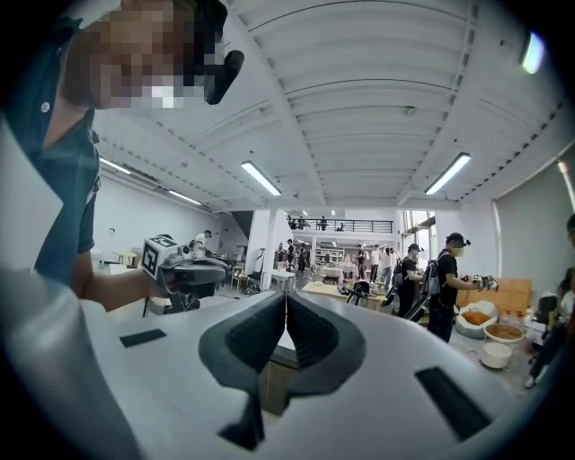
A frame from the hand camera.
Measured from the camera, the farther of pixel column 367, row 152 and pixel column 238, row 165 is pixel column 238, row 165.
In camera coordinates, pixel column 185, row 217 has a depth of 4.21 m.
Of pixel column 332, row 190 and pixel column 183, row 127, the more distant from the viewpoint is pixel column 332, row 190.
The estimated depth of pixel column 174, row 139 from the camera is 1.58 m.
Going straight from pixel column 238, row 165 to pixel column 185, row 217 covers 3.40 m.
